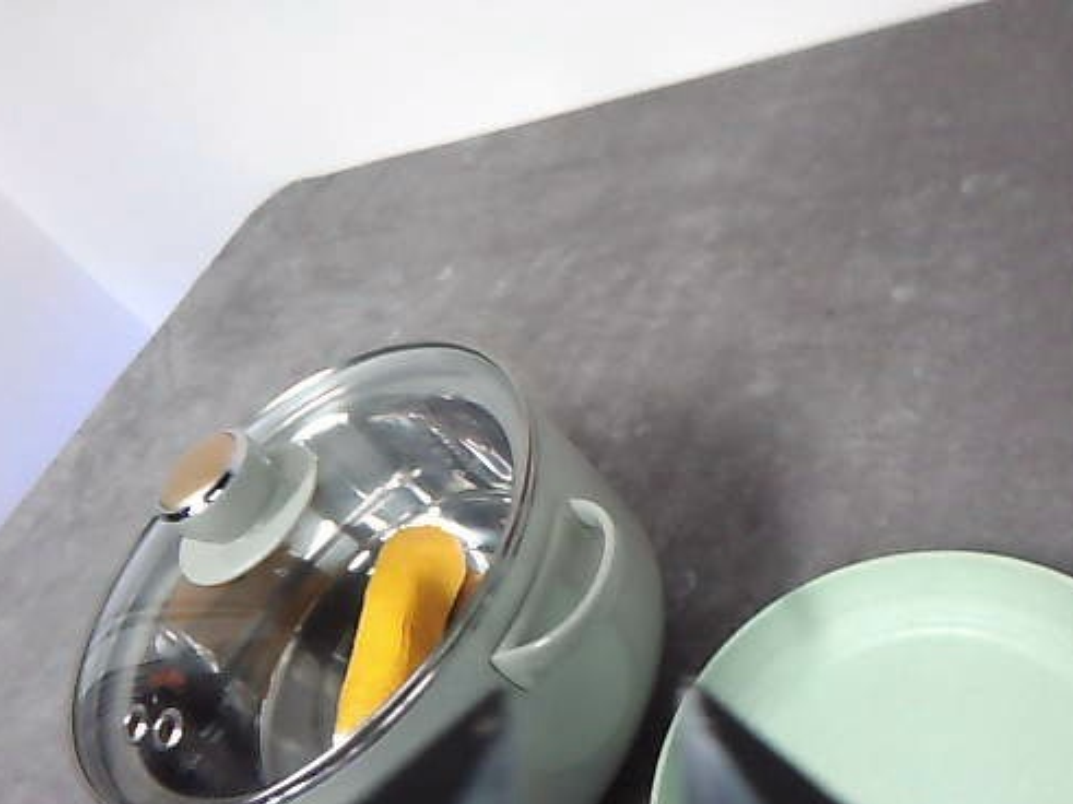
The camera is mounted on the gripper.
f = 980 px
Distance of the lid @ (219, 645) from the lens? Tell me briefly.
The camera is separated from the lid @ (219, 645) by 49.7 cm.
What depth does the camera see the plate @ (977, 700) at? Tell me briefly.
In this image, the depth of the plate @ (977, 700) is roughly 37.5 cm.
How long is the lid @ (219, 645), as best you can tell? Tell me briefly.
Physically, the lid @ (219, 645) is about 23.1 cm in length.
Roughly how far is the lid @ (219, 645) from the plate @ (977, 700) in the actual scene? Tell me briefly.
The estimated distance from the plate @ (977, 700) to the lid @ (219, 645) is 35.6 cm.
